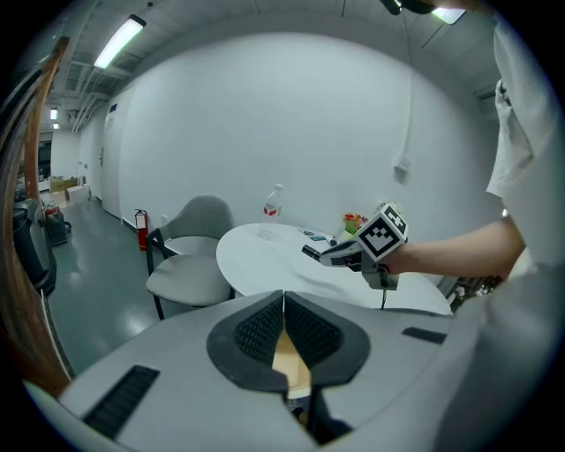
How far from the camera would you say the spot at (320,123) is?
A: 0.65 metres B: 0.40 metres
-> A
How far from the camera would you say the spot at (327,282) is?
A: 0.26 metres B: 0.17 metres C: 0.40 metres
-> C
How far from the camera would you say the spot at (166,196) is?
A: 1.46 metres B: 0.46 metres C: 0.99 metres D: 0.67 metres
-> C
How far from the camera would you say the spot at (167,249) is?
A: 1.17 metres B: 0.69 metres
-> A
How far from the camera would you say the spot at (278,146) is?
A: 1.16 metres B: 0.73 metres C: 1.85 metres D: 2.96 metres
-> B
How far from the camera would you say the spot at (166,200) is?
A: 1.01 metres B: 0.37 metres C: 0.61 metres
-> A
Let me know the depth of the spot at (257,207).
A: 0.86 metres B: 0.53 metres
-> A
